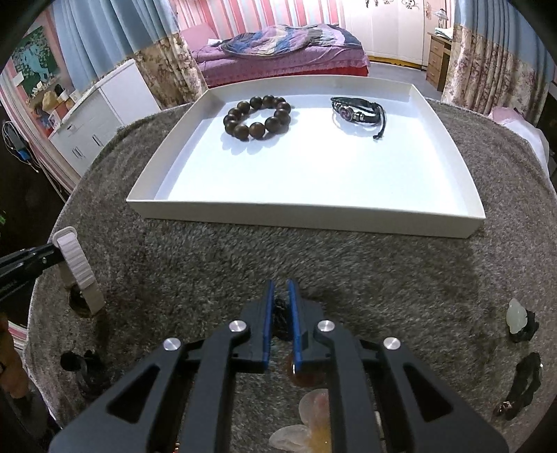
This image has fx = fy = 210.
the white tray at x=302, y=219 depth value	15.6 centimeters
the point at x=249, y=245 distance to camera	16.9 centimeters
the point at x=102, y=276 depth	17.9 centimeters
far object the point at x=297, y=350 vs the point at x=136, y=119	The point at x=136, y=119
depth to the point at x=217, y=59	163.0 centimeters
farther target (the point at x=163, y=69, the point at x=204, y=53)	The point at x=204, y=53
